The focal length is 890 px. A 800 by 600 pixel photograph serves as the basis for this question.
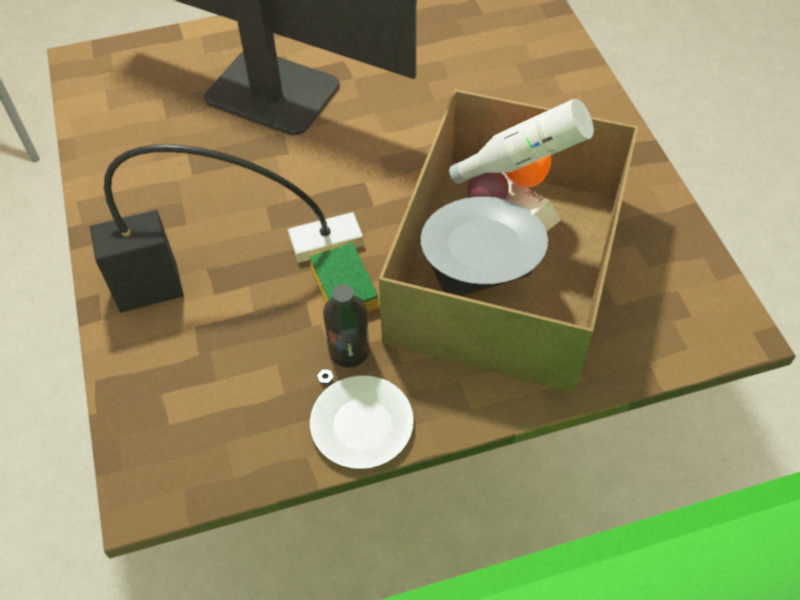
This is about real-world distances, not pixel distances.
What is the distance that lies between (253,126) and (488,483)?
1.01 m

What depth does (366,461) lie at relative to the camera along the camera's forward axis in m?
1.26

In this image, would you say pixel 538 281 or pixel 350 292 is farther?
pixel 538 281

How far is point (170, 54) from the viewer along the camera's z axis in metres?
1.77

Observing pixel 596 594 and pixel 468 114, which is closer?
pixel 596 594

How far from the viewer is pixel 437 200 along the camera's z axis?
60.67 inches

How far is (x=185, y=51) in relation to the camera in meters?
1.78

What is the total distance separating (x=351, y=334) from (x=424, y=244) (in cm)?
17.4

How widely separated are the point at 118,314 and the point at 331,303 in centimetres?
38.0

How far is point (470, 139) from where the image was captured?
153.5 cm

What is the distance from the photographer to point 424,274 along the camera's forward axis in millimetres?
1454

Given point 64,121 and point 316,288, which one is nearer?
point 316,288

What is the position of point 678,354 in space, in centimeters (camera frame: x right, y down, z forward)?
(42.6, 8.3, 136.7)

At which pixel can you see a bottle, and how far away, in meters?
(529,141), 1.300 meters

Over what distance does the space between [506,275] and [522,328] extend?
0.09 meters

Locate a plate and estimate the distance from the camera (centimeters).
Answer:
(484,240), 133.9 centimeters

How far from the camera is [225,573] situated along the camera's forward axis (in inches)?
79.02

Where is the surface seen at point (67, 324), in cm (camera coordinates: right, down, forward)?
(-88.9, 6.6, 239.2)

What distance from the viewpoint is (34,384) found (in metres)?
2.29
